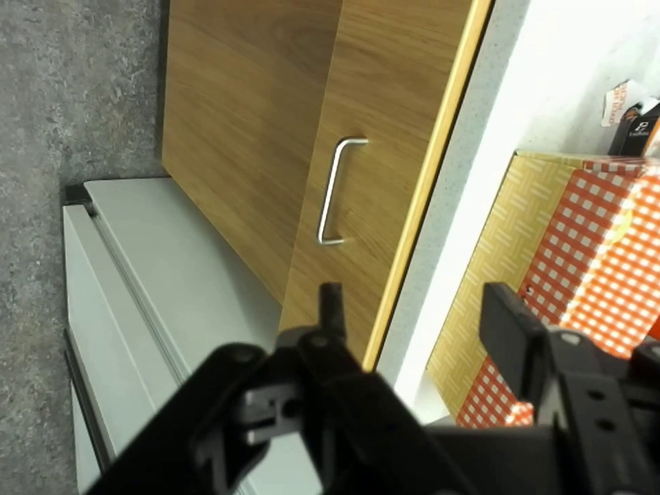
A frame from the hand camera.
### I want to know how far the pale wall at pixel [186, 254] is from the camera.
~850 millimeters

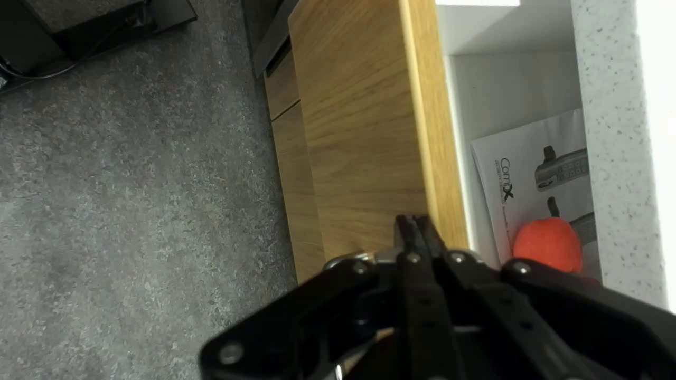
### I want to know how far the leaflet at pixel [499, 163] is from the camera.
~330 millimeters

